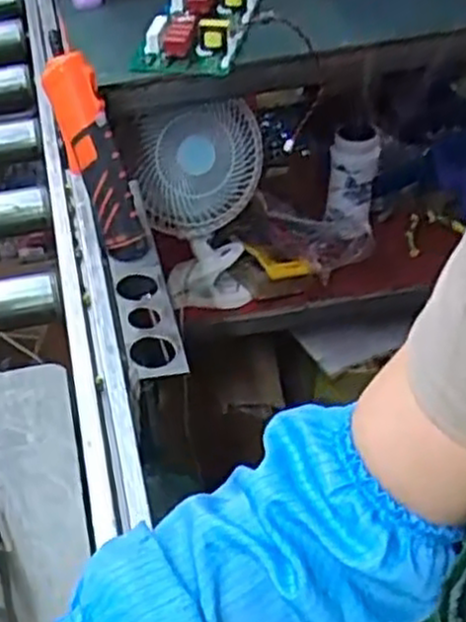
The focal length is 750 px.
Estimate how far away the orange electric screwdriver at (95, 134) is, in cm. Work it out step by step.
Opposite edges: (52, 31), (128, 260)
True size across the view ≈ 23.2 cm
Size in pixels = √((128 − 52)² + (260 − 31)²) = 241 px
Distance from the camera = focal length × true size ÷ size in pixels = 750 × 23.2 ÷ 241 = 72.2 cm
